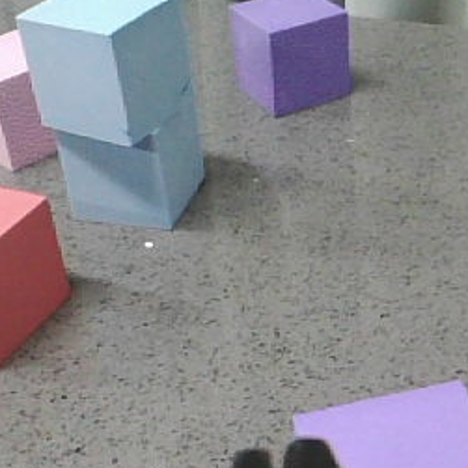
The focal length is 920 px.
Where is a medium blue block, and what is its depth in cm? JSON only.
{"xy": [107, 41], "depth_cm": 43.5}
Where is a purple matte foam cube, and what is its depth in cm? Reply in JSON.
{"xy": [289, 34], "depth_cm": 58.8}
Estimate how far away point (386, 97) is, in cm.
62.8
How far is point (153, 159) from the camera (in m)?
0.488
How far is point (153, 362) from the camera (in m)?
0.425
